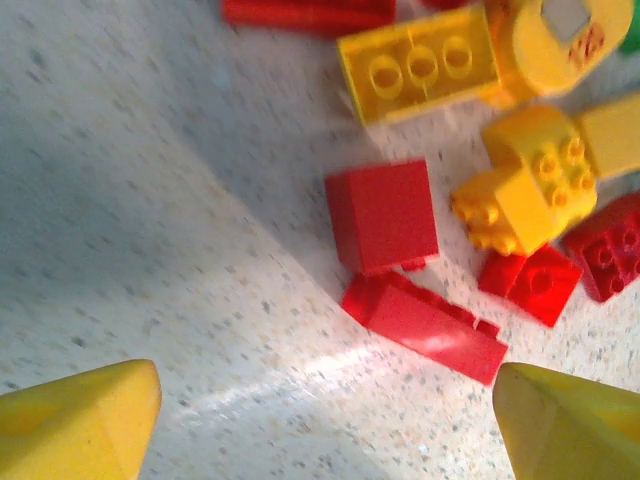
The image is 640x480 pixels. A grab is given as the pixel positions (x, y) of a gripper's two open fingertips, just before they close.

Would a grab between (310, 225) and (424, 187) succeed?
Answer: Yes

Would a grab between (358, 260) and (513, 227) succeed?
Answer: No

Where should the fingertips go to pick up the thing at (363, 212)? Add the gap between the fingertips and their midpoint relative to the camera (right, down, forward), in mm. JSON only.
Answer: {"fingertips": [[285, 201], [445, 242]], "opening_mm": 75, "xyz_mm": [21, -7, 165]}

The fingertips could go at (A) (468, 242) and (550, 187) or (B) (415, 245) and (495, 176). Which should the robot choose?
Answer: A

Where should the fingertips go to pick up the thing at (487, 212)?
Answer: [[473, 248], [546, 184]]

